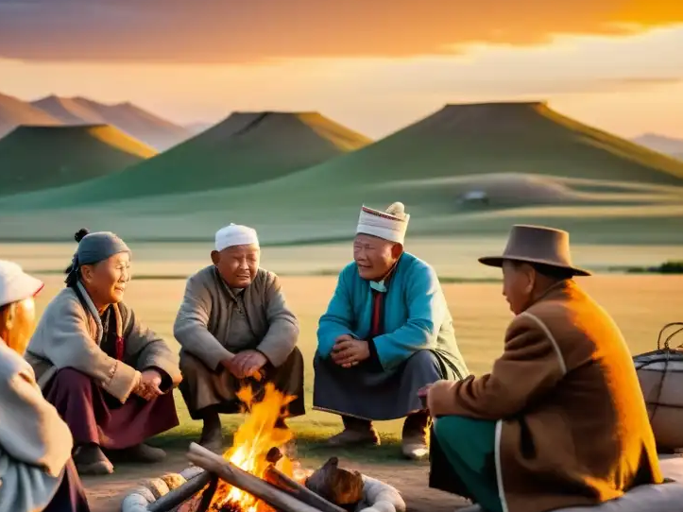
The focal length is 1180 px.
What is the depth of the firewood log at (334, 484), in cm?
590.6
